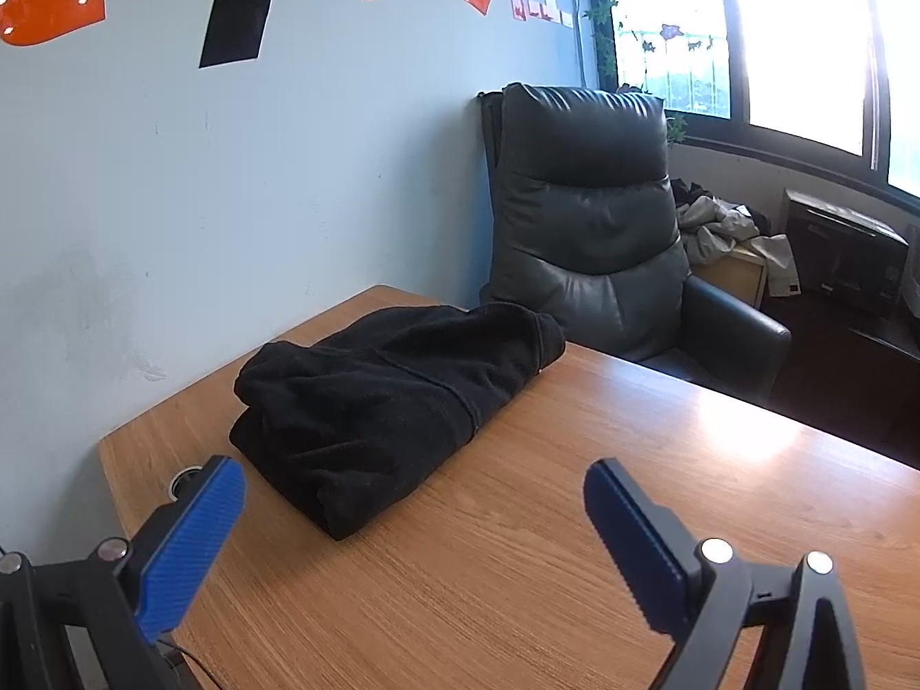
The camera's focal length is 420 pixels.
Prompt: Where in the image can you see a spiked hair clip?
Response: can't see any spiked hair clip

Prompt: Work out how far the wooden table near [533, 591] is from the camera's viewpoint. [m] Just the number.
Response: 0.337

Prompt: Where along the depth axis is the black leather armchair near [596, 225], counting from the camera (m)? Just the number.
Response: 1.004

